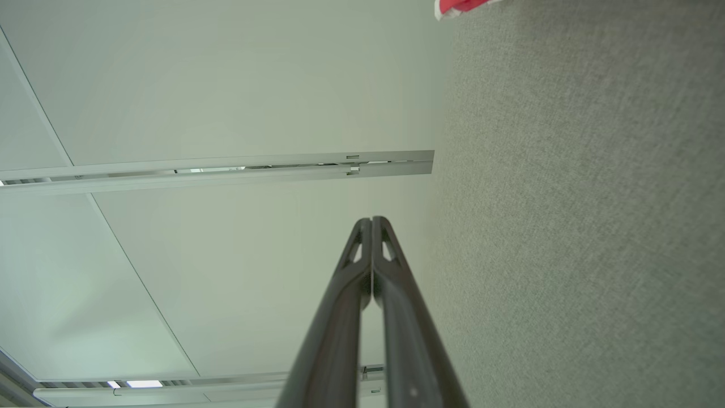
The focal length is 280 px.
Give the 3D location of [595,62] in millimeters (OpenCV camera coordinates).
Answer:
(117, -71, 136)

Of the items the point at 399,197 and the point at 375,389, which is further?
the point at 375,389

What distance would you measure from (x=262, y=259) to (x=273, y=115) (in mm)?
498

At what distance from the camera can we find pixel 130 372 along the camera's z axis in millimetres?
1240

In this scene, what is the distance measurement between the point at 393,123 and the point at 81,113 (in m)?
0.800

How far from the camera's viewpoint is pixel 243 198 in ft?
2.710

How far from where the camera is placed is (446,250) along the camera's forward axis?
36.0 cm

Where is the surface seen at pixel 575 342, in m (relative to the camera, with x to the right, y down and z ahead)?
(0.124, 0.081, 0.159)

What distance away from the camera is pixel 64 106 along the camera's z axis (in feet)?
2.166

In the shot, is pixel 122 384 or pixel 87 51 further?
pixel 122 384

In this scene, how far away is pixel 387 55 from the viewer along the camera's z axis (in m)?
0.651

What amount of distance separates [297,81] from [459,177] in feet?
1.708

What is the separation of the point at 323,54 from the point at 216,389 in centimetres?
158.1

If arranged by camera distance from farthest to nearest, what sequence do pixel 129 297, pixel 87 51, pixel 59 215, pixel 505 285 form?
1. pixel 129 297
2. pixel 59 215
3. pixel 87 51
4. pixel 505 285

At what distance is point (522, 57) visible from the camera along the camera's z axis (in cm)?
19.2

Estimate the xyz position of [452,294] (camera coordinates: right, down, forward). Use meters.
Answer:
(0.108, 0.111, 0.339)

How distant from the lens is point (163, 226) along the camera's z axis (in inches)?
33.77

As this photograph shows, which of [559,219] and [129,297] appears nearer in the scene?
[559,219]

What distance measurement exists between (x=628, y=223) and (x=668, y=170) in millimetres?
29

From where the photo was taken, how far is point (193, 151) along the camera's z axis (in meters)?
0.745

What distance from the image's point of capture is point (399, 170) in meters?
0.812

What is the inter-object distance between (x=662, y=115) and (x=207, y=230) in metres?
0.991

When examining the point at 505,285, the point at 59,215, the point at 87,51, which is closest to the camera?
the point at 505,285
